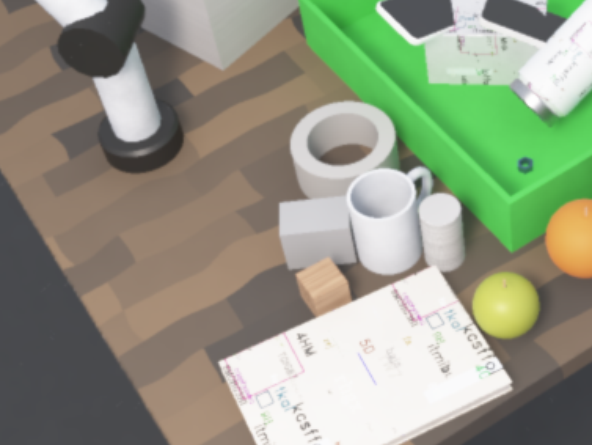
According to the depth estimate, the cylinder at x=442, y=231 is 1.23 m from the camera.
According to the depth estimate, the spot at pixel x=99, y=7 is 1.30 m from the camera.
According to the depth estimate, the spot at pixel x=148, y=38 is 1.58 m from the camera.
